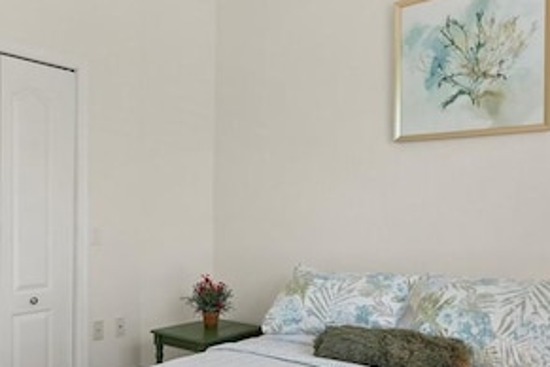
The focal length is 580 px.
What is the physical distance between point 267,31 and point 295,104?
505 mm

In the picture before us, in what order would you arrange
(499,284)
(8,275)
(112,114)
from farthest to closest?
1. (112,114)
2. (8,275)
3. (499,284)

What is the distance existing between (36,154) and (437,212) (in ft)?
6.72

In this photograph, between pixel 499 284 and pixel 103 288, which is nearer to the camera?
pixel 499 284

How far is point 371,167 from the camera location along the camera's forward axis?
3.11 m

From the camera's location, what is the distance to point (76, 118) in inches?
125

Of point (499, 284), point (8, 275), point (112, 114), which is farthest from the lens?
point (112, 114)

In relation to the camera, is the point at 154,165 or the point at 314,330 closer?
the point at 314,330

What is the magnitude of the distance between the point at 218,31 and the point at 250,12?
27 centimetres

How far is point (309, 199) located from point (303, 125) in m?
0.42

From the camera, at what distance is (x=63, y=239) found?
121 inches

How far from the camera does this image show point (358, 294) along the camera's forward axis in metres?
2.63

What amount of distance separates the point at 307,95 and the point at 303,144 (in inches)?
10.9

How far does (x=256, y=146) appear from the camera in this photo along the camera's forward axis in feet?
11.7

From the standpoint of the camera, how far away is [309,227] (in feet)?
10.9

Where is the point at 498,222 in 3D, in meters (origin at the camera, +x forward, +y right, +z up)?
(2.72, 1.00, -0.19)

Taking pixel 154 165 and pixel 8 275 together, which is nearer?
pixel 8 275

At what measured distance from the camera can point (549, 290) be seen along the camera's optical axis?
2.21 metres

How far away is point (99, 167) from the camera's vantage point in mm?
3264

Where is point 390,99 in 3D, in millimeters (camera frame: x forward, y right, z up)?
(3072, 574, 417)

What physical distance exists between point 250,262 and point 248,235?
16cm

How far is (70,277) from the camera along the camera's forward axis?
3.11 m

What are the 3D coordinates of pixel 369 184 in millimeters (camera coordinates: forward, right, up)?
(3110, 484, -15)
